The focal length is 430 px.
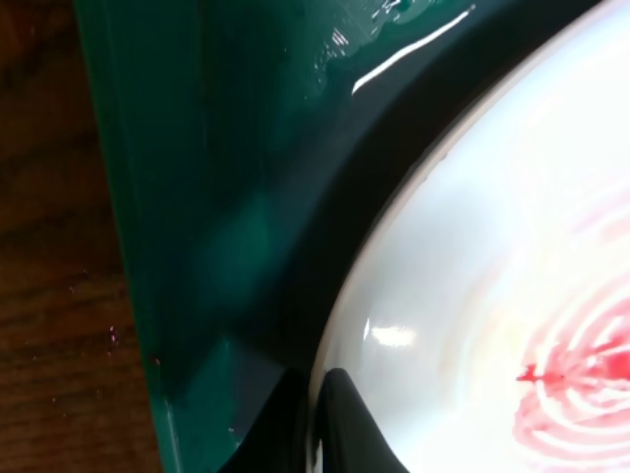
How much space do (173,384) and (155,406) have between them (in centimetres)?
1.0

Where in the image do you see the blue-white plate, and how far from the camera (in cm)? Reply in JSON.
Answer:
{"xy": [483, 263], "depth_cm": 9.5}

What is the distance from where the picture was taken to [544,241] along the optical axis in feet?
0.309

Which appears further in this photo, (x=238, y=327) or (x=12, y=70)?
(x=238, y=327)

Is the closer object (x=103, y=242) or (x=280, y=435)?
(x=280, y=435)

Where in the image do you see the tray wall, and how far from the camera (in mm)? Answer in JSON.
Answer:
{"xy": [208, 197], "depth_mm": 82}

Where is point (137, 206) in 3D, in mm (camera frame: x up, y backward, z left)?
(6, -81, 34)

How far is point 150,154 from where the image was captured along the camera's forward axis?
7.7 cm

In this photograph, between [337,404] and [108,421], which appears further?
[108,421]

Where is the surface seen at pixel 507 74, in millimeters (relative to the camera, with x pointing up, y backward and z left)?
(30, -79, -36)

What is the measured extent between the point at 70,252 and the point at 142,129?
0.032 m

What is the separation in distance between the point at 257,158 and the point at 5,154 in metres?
0.047

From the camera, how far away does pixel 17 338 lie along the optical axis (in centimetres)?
9.4

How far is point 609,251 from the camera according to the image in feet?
0.319

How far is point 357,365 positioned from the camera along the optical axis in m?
0.101

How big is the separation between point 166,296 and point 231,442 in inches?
1.75

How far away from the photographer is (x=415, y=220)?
0.088 m

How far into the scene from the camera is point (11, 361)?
3.80 inches

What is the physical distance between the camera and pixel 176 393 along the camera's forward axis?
0.100 m
